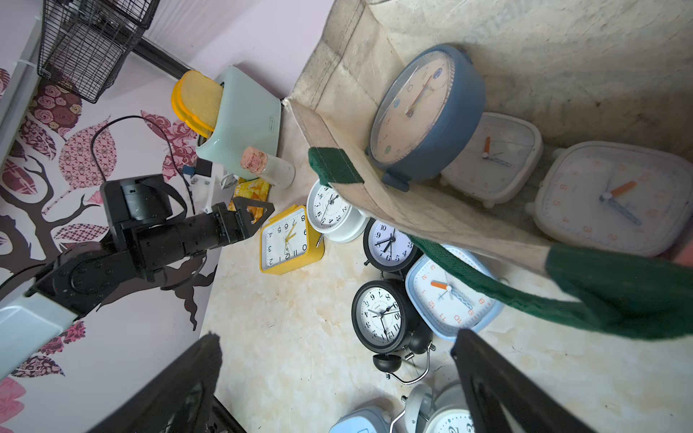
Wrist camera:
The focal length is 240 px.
**What distance separates pixel 360,266 from the camera?
a) 40.6 centimeters
b) 70.8 centimeters
c) 23.2 centimeters**
a)

**From where the camera is, is pixel 132,196 the more distant one compared to pixel 343,250?
a) No
b) Yes**
a)

**I want the depth gap: how far behind pixel 606,280 is pixel 491,201?
a) 78.4 centimeters
b) 39.9 centimeters
c) 20.3 centimeters**
c)

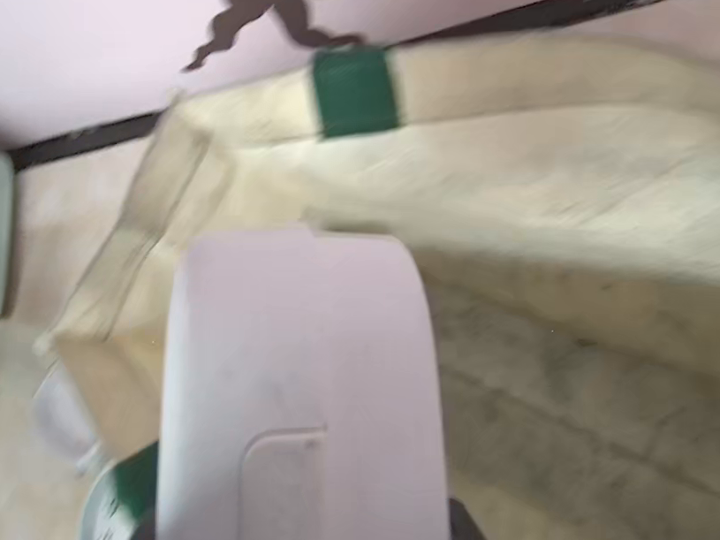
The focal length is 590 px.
**What distance separates pixel 525,17 from the camera?
a) 49.1 centimeters
b) 18.6 centimeters
c) 30.2 centimeters**
a)

**From where the camera is, is pixel 550,306 the more distant one compared to pixel 453,529?
a) Yes
b) No**
a)

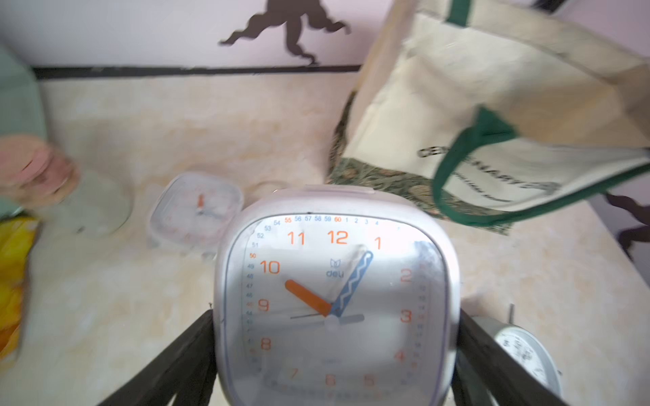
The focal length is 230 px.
**What distance separates pixel 575,260 from the camera?
a) 71.4 centimeters
b) 118.6 centimeters
c) 25.8 centimeters
d) 43.0 centimeters**
d)

**From where the camera is, is pixel 80,317 the more distant one compared to pixel 289,151?
a) Yes
b) No**
b)

